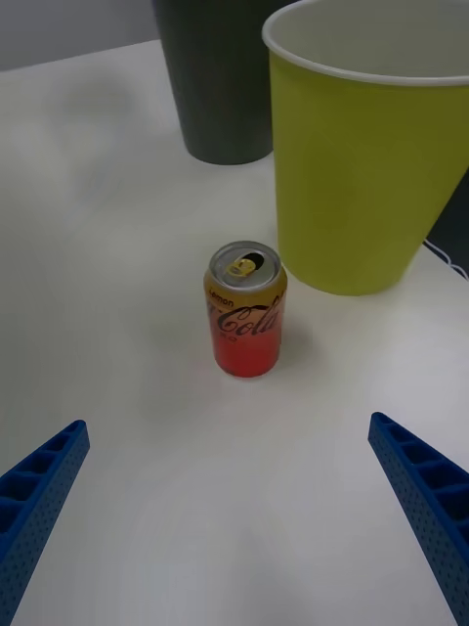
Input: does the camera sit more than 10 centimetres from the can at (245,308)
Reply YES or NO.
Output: YES.
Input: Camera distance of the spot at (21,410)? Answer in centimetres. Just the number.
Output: 34.7
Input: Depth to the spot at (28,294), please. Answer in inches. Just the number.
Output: 17.2
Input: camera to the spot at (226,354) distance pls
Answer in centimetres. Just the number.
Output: 34.1
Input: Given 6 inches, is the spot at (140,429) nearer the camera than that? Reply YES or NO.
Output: NO.
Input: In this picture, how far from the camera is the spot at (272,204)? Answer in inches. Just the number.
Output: 21.3
